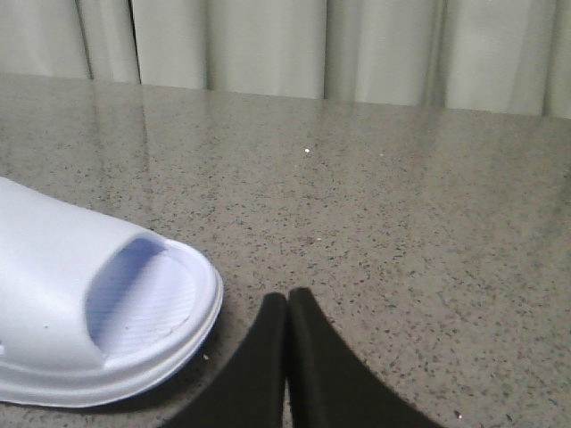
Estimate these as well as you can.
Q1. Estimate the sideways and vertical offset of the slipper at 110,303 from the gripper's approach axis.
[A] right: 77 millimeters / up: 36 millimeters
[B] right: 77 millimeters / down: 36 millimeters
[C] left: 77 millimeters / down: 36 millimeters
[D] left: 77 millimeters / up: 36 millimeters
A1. C

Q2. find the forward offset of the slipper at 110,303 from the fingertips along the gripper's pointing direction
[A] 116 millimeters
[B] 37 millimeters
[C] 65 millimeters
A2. C

